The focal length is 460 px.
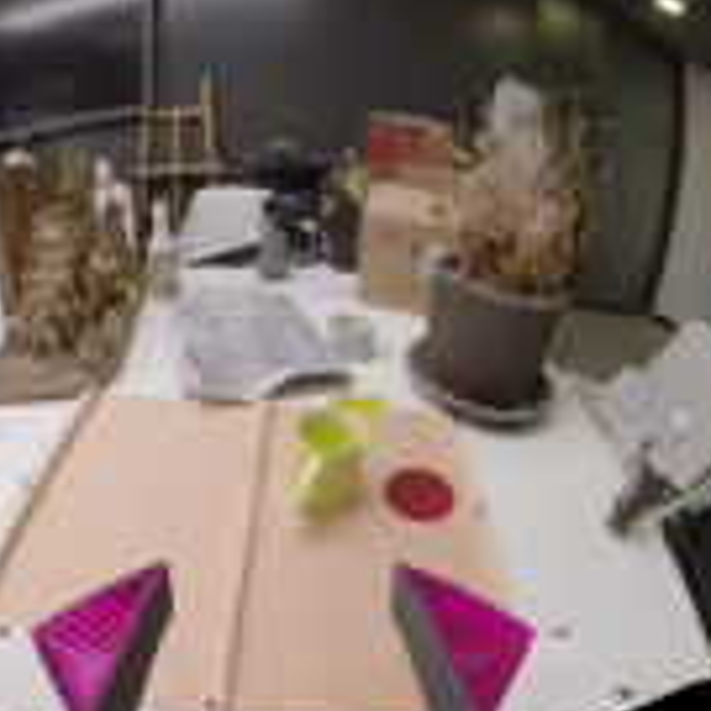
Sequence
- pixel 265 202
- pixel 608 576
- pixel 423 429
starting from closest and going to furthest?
pixel 608 576 < pixel 423 429 < pixel 265 202

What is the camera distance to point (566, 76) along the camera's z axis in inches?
95.61

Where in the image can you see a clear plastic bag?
(250, 339)

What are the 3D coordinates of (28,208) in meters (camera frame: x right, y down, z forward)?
(-0.585, -0.293, 0.661)

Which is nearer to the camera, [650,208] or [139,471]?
[139,471]

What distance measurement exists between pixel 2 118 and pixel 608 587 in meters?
3.21

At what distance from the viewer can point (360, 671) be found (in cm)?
34.0

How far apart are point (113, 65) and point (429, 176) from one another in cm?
205.3

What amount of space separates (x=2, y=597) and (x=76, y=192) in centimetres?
73.3

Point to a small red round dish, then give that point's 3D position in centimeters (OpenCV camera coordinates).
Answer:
(418, 492), at (8.1, 16.6, 54.8)

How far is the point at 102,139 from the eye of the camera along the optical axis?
2129 millimetres

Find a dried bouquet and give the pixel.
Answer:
[518,218]

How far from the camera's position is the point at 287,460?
0.57 m

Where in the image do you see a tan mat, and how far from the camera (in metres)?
(197, 524), 0.463 metres

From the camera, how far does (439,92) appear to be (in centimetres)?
234.0

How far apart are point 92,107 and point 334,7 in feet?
4.78

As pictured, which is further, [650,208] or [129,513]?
[650,208]

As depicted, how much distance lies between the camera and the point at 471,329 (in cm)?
65.0

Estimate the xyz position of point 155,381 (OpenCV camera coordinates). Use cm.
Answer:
(-32.2, 3.9, 69.6)

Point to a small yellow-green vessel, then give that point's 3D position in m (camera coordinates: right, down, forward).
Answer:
(329, 460), at (-0.026, 0.107, 0.461)

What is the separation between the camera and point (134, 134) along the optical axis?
2.17 m

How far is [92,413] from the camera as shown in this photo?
59.9 centimetres
